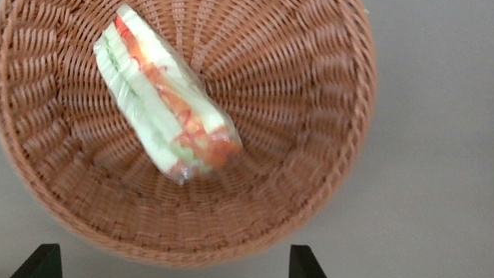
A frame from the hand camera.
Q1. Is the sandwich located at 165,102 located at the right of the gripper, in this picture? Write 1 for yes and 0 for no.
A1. 0

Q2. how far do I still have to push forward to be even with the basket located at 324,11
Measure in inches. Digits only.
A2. 6.0

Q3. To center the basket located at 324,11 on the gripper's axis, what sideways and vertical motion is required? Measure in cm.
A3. right 10.2 / up 11.6

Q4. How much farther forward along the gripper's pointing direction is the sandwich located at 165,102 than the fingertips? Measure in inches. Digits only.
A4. 3.5

